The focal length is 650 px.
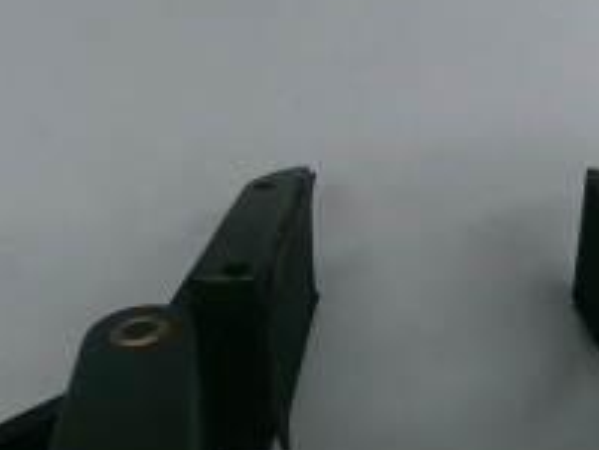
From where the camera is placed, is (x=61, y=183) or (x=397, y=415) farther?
(x=61, y=183)

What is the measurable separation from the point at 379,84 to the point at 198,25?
0.141ft

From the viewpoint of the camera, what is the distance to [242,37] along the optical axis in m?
0.140

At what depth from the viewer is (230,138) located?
12.8cm

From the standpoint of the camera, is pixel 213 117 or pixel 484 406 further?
pixel 213 117

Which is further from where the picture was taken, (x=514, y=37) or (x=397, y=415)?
(x=514, y=37)

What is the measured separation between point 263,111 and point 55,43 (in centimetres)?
5.0

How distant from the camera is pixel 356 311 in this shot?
0.109 meters

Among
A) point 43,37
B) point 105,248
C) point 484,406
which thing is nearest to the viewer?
point 484,406

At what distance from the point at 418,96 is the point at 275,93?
0.029m

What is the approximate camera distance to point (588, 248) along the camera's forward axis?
86 mm

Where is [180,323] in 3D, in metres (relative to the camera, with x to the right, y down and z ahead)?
(-0.012, 0.010, 0.069)

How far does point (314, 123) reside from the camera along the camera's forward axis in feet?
0.418

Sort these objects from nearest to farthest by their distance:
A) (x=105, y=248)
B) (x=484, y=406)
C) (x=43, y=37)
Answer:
(x=484, y=406)
(x=105, y=248)
(x=43, y=37)

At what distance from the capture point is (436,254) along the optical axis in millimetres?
112

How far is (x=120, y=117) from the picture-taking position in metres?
0.133

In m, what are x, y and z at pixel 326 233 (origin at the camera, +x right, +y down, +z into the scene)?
(0.005, 0.001, 0.116)

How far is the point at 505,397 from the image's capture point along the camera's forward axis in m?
0.100

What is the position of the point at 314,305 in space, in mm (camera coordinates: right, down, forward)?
(3, 13, 109)

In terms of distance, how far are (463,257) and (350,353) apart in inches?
1.01

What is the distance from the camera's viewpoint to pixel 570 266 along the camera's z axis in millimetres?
108

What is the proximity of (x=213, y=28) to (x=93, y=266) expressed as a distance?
57 millimetres

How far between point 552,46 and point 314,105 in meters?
0.052
